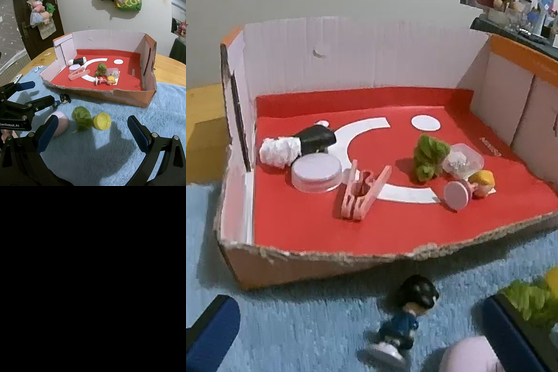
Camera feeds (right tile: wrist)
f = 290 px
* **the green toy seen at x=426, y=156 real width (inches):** 1.0
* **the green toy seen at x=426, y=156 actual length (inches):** 1.5
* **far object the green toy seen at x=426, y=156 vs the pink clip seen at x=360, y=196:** green toy
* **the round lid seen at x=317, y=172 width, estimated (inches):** 1.6
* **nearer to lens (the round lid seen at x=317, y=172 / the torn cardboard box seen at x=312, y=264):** torn cardboard box
